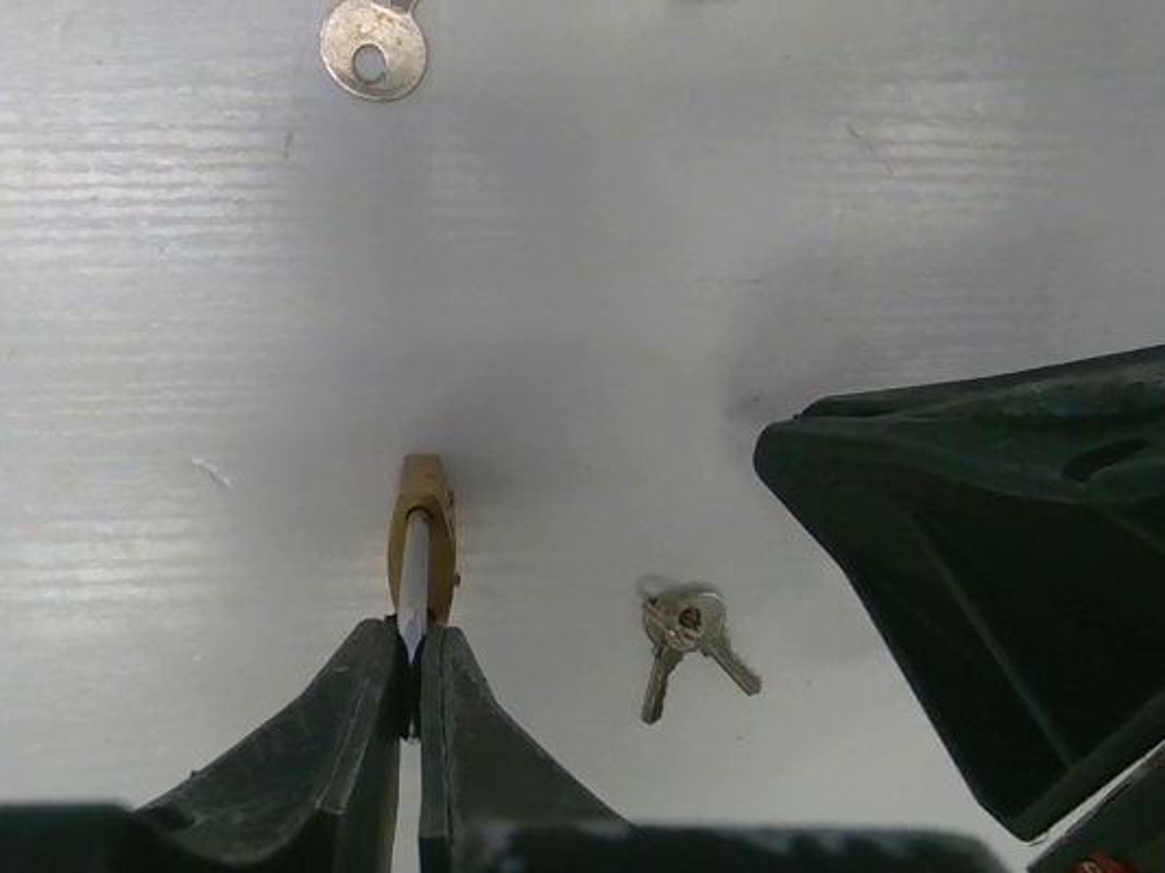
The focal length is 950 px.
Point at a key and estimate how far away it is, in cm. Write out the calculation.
Position in the image: (376, 53)
Edges: (321, 51), (426, 51)
Span in the image = 426 - 321 = 105 px
True span: about 1.9 cm
Distance = focal length * true span / span in the image = 950 * 1.9 / 105 = 17.2 cm
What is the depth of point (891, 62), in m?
0.181
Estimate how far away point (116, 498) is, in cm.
19.6
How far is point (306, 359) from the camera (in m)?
0.190
